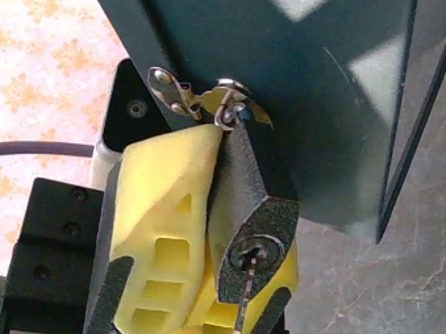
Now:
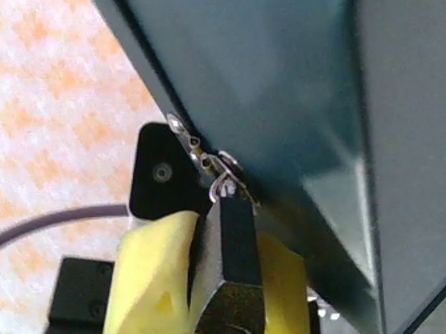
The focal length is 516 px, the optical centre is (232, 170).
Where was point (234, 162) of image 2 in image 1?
moved
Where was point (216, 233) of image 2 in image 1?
moved
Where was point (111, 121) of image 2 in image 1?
[42, 84]
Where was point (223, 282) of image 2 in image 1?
moved
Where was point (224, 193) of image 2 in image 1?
moved
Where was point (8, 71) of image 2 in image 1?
out of view
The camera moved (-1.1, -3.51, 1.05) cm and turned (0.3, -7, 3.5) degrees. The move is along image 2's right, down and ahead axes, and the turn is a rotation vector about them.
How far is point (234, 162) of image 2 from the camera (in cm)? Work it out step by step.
Same point in image 1: it moved, so can't triangulate
Depth by eye: about 12.5 cm
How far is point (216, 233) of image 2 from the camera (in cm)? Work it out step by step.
Same point in image 1: it moved, so can't triangulate
Depth by eye: about 10.4 cm
